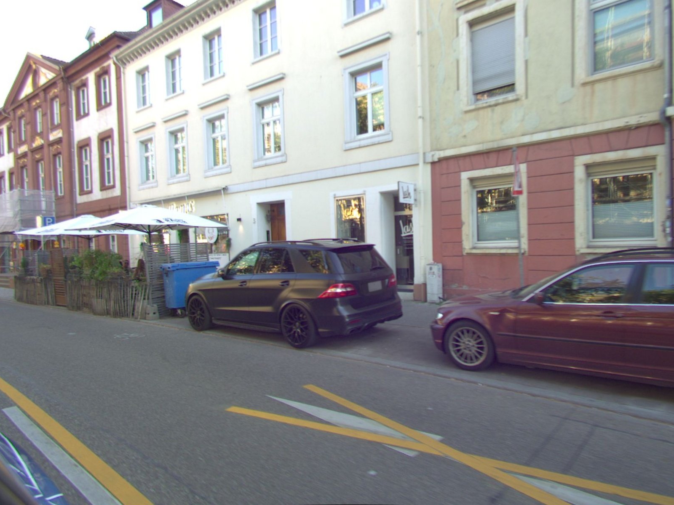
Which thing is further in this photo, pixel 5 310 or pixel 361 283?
pixel 5 310

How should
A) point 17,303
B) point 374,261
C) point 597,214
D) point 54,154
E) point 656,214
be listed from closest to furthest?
point 374,261
point 656,214
point 597,214
point 17,303
point 54,154

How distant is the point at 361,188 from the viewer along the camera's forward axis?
458 inches

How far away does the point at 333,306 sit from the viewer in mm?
6225

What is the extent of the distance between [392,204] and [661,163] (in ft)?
20.3

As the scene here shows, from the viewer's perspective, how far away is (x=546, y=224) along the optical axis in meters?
8.57

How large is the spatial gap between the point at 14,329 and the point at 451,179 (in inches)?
412

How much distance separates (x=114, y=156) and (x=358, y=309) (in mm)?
18447

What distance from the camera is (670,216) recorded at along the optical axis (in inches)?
284

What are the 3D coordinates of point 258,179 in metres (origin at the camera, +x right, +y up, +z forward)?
(-2.65, 2.39, 14.29)

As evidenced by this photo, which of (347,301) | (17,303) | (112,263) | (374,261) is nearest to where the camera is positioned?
(347,301)

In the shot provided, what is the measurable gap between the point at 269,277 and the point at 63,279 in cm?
962

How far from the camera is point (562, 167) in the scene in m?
8.34

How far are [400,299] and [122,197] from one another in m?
17.2

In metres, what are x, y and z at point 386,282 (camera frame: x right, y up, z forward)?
(0.83, -0.48, 7.03)

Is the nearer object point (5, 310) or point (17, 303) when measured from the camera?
point (5, 310)

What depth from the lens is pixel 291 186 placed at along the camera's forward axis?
13316 mm

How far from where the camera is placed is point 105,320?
10835 millimetres

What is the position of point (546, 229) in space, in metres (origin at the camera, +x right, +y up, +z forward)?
(4.37, 0.47, 8.57)

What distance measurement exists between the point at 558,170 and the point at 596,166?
0.68 m

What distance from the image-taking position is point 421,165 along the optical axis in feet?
33.9

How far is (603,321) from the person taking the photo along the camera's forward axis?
4.13 m

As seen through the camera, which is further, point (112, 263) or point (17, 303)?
point (17, 303)
